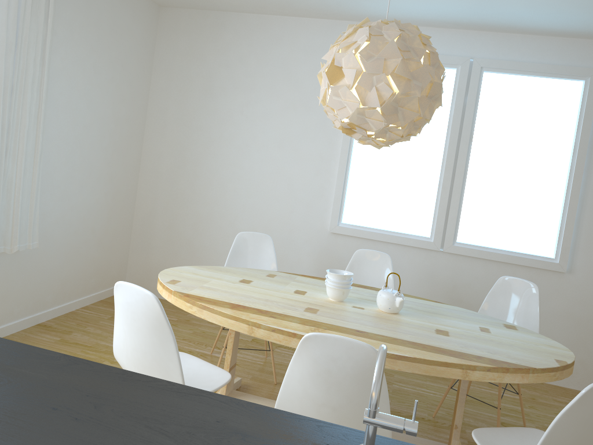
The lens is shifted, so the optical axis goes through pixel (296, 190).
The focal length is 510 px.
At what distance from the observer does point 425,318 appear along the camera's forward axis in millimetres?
2724

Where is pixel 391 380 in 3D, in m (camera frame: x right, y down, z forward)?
(0.68, 1.36, 3.68)

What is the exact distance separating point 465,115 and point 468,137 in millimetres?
178

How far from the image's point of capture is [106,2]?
4009 millimetres

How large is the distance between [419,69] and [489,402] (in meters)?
2.46

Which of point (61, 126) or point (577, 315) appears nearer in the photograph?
point (61, 126)

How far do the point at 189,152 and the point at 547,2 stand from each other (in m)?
3.10

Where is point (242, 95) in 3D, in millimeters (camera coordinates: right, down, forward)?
(-481, -851, 4600)

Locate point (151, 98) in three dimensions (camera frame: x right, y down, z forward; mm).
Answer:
(-1361, -856, 4808)

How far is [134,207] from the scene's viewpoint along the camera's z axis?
16.0ft

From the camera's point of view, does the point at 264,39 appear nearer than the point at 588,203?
No

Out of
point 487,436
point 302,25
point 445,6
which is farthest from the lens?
point 302,25

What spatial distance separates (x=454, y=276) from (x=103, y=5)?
3.53m

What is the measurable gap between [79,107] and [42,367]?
3.18 metres

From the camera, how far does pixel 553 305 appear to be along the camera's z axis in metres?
4.04

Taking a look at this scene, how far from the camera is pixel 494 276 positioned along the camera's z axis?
13.6ft

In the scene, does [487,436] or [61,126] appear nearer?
[487,436]

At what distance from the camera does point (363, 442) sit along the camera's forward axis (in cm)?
95

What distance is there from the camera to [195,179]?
472cm

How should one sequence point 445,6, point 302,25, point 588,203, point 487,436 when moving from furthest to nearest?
1. point 302,25
2. point 588,203
3. point 445,6
4. point 487,436

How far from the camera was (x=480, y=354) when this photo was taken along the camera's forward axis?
226 cm

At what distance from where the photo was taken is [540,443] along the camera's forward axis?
5.58 feet

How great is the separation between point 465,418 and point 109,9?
3923 mm
